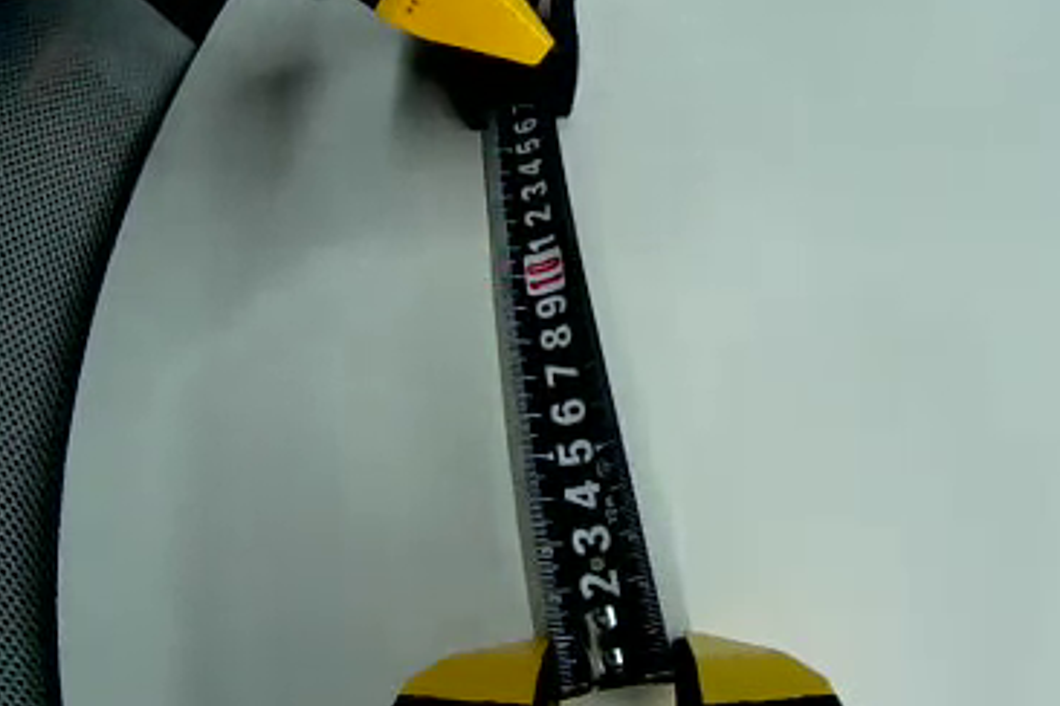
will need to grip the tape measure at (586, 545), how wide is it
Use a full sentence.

The physical width of the tape measure at (586, 545) comes out to 23 millimeters.

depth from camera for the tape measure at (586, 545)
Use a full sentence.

Seen from the camera, the tape measure at (586, 545) lies at a depth of 123 millimeters.

